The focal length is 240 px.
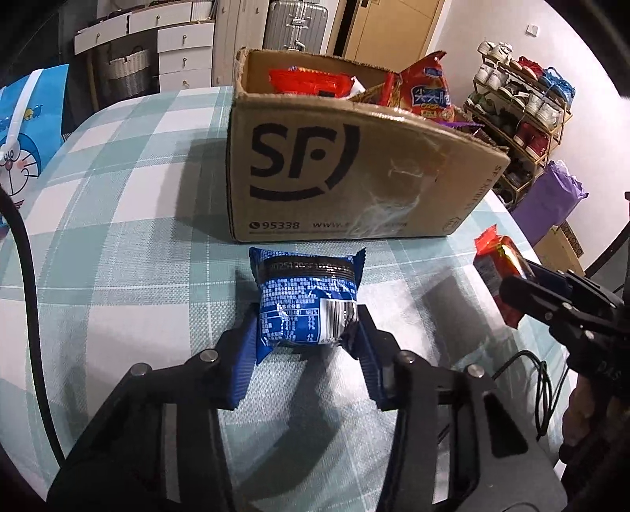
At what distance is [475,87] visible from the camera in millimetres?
1300

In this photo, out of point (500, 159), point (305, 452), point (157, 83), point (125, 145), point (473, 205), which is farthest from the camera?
point (157, 83)

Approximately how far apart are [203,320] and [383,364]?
0.133 metres

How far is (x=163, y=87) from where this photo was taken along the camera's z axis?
134.9cm

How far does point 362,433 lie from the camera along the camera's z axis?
0.128m

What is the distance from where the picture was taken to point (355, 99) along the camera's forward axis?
0.168 metres

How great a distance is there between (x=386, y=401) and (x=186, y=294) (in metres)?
0.158

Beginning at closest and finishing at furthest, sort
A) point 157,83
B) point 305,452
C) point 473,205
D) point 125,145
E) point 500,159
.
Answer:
point 305,452
point 500,159
point 473,205
point 125,145
point 157,83

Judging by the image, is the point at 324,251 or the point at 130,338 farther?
the point at 324,251

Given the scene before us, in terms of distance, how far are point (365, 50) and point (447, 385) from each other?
2.611m

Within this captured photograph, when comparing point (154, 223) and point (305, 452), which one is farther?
point (154, 223)

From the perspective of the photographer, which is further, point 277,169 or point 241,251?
point 241,251

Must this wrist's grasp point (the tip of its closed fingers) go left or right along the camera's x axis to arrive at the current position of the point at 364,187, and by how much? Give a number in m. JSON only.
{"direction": "right", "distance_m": 0.041}

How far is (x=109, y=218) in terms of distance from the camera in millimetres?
190

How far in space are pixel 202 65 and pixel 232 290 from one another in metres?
1.942

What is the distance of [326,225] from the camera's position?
19.7 cm

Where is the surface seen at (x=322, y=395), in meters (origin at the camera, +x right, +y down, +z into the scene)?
(0.010, 0.100, 0.142)

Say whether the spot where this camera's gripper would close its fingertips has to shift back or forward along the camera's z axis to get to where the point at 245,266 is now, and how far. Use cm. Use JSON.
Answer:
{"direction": "forward", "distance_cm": 6.2}

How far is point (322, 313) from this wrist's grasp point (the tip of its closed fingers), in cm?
2.3

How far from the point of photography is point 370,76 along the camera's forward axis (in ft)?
0.828

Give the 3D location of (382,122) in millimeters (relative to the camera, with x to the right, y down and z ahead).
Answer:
(43, -73, 123)

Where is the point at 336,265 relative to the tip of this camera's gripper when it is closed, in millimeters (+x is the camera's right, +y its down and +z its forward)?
(16, -25, 4)

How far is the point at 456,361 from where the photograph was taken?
170 millimetres

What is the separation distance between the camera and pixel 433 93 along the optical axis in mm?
187

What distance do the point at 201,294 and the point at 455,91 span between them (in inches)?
106.86

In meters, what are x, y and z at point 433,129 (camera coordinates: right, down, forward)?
(0.082, -0.078, 0.130)

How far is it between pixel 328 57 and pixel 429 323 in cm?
31.2
